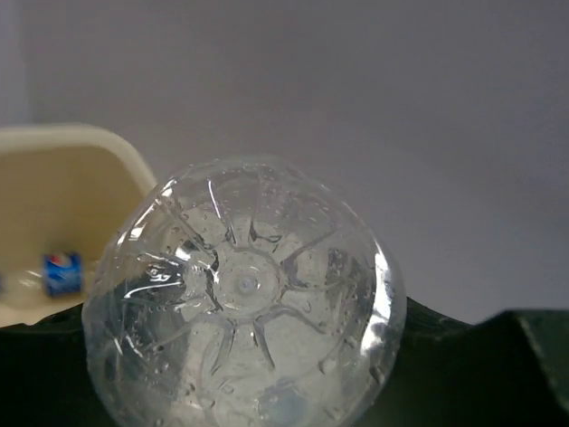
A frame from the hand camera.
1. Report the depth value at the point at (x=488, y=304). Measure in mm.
667mm.
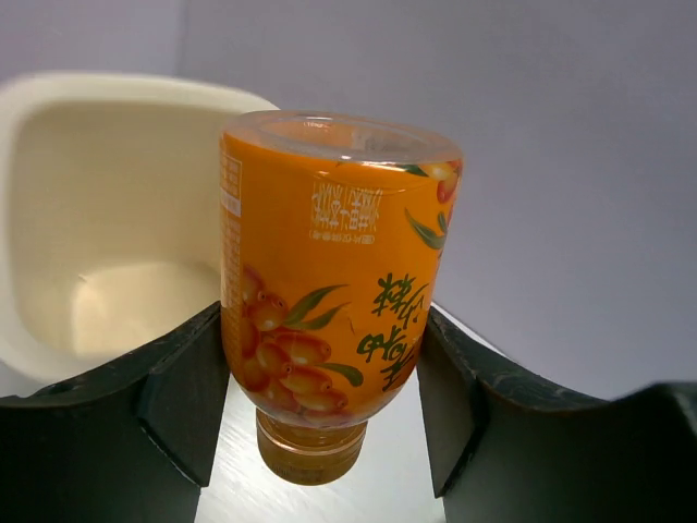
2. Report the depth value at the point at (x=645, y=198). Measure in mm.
404mm.
